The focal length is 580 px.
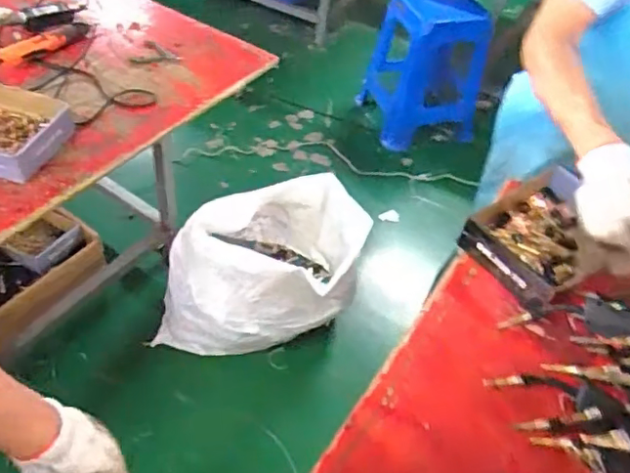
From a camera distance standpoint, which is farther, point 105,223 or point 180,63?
point 105,223

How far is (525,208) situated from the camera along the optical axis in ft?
3.501

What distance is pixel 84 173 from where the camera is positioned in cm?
101.3

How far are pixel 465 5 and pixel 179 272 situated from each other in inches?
56.27

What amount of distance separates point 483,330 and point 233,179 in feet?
5.015

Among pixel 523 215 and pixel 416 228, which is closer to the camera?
pixel 523 215

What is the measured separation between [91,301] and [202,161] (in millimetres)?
811

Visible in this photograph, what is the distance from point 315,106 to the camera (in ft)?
7.975

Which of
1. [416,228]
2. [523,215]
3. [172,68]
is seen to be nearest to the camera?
[523,215]

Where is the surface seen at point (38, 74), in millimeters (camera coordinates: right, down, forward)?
(-601, -350, 1188)

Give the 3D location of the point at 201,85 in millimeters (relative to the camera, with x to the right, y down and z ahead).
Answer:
(-252, -335, 1239)

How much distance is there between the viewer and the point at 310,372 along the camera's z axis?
5.380 feet

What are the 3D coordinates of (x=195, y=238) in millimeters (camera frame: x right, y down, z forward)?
(-276, 5, 1317)

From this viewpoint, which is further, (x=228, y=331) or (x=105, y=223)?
(x=105, y=223)

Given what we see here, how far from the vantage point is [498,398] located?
82.4cm

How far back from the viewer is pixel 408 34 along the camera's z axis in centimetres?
223.8

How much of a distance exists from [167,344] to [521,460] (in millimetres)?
1109

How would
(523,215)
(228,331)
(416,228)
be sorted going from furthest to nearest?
(416,228) → (228,331) → (523,215)

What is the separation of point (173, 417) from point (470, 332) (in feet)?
3.141

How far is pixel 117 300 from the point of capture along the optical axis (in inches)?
64.97

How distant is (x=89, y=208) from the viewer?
193.0 centimetres

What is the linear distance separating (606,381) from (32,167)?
950mm

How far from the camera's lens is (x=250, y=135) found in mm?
2292
